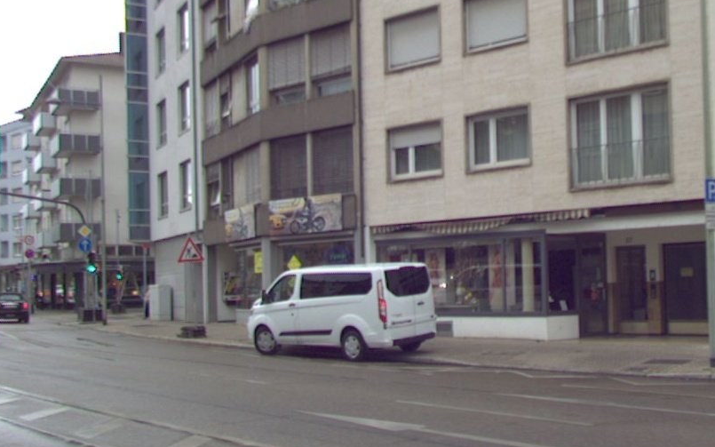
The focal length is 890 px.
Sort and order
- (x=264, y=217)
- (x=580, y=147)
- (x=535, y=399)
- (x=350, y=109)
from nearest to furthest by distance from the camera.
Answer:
(x=535, y=399) < (x=580, y=147) < (x=350, y=109) < (x=264, y=217)

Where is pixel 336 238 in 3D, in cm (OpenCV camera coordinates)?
(-57, 42, 2558)

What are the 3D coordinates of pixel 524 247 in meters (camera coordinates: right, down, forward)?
(4.06, 0.56, 21.28)

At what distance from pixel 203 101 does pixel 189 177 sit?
4.93m

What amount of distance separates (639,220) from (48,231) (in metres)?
60.4

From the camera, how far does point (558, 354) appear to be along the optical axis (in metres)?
18.3

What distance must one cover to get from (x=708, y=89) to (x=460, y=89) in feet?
26.3

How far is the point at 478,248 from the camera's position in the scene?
80.7 ft

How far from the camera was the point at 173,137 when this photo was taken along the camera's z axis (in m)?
37.1

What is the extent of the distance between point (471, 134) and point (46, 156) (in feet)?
166

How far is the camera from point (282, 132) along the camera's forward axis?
26.8 metres

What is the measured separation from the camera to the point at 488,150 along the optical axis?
22.4 metres

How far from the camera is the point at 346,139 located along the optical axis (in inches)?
1017

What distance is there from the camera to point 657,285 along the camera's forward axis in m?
21.1

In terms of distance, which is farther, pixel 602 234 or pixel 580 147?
pixel 602 234

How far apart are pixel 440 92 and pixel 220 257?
13.5 metres

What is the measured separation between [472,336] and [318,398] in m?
10.6

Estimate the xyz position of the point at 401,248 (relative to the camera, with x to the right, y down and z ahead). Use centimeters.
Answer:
(124, 66, 2392)

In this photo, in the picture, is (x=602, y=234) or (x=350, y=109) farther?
(x=350, y=109)

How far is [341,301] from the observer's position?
62.5ft

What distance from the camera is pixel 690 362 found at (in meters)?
15.9

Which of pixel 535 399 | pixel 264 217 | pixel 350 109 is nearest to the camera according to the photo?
pixel 535 399

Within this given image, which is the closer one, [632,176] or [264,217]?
[632,176]
